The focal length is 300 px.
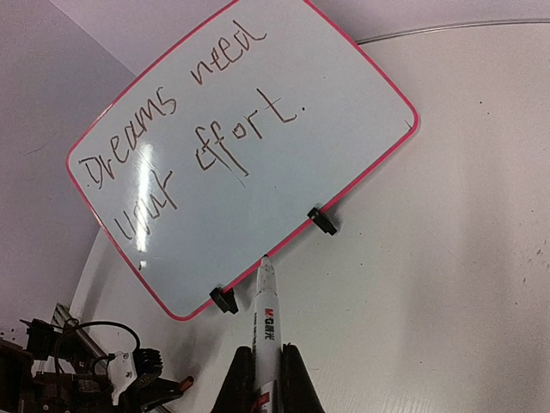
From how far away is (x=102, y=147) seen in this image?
14.12 inches

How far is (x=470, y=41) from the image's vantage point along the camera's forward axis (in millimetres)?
362

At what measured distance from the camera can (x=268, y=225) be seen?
349mm

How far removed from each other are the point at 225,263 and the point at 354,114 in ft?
0.790

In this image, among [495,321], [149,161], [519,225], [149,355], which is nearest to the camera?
[495,321]

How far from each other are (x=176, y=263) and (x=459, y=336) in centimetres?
33.1

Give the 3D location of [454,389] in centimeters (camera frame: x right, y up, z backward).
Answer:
(17.3, -17.0, -20.3)

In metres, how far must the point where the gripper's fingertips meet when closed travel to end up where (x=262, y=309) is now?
0.019

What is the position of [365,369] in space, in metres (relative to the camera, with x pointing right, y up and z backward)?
(0.099, -0.165, -0.260)

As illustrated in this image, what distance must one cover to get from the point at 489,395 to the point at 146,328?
0.509 m

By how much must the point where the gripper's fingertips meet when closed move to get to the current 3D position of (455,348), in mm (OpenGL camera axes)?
(175, -82, -127)

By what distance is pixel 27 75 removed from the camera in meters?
0.578

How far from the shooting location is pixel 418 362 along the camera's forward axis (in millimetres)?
235

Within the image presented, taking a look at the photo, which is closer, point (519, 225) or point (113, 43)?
point (519, 225)

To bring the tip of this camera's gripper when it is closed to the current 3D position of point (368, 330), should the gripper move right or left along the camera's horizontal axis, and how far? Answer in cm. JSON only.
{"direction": "right", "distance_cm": 10.2}

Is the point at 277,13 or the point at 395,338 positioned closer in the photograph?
the point at 395,338

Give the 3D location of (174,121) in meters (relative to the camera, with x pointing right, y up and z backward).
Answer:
(-0.119, 0.109, -0.353)

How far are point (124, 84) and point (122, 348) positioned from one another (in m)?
0.786

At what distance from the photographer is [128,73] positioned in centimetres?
84.3

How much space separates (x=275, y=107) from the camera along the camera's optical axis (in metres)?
0.345

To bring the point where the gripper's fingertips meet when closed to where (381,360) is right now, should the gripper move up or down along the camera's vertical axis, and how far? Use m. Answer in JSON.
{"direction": "down", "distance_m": 0.102}

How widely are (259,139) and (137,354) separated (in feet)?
0.948

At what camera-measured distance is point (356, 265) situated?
1.054 ft

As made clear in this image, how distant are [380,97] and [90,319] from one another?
741 millimetres

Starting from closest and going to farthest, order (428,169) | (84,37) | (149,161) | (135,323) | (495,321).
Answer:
(495,321) → (428,169) → (149,161) → (135,323) → (84,37)

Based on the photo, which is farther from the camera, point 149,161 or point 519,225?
point 149,161

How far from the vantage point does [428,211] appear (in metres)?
0.299
